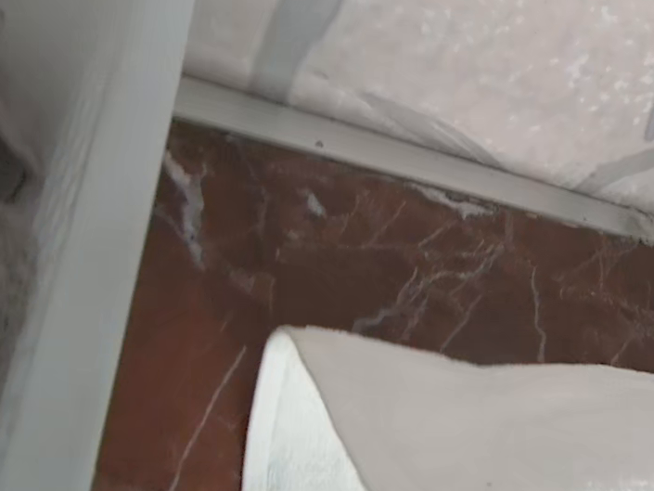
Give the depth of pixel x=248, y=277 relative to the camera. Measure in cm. 27 cm
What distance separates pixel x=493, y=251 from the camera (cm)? 32 cm
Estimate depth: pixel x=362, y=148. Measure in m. 0.34 m
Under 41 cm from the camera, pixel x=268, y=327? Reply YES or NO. YES
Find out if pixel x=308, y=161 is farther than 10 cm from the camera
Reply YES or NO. YES
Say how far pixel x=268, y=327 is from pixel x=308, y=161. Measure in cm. 8 cm
